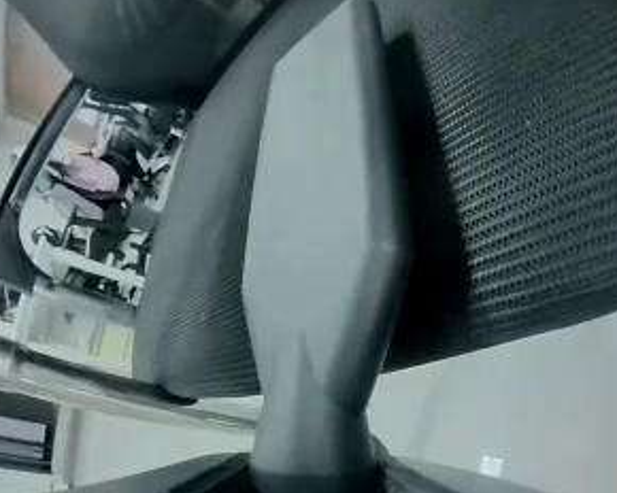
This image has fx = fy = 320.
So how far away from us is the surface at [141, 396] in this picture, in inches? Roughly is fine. 10 in
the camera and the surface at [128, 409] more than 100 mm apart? Yes
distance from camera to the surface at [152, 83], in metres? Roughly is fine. 0.45 m
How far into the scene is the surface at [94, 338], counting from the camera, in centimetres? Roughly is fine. 224 cm
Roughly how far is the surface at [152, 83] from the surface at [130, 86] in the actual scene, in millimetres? 33 mm
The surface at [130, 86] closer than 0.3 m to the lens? No
